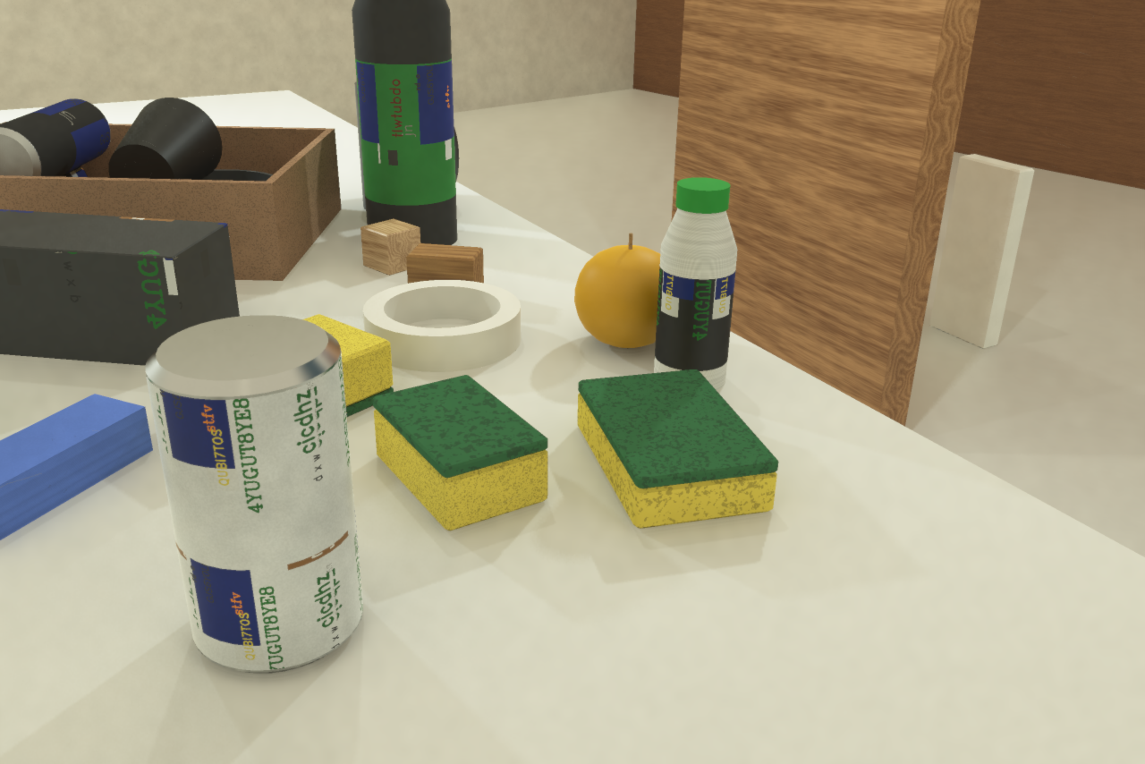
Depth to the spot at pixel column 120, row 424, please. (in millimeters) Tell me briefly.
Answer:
The spot at pixel column 120, row 424 has a depth from the camera of 511 millimetres.
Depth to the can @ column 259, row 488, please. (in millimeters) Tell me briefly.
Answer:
The can @ column 259, row 488 has a depth from the camera of 346 millimetres.
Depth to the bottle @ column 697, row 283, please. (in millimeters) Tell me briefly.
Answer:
The bottle @ column 697, row 283 has a depth from the camera of 578 millimetres.
